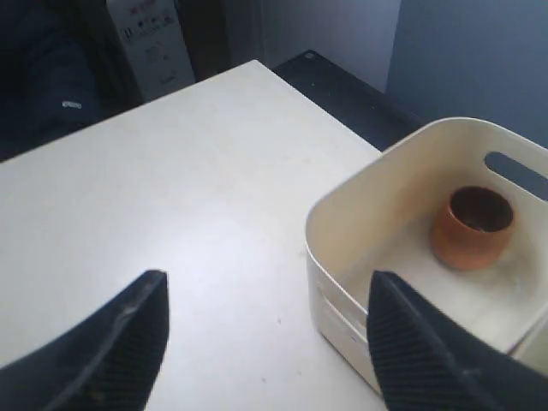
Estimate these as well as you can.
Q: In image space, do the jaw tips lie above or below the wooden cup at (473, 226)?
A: Below.
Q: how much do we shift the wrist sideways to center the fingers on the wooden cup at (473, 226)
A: 21.3 centimetres right.
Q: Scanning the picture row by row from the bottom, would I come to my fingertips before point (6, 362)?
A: No.
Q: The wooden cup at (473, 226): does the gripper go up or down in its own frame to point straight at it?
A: Down.
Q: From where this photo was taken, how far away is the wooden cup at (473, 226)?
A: 44.4 centimetres.
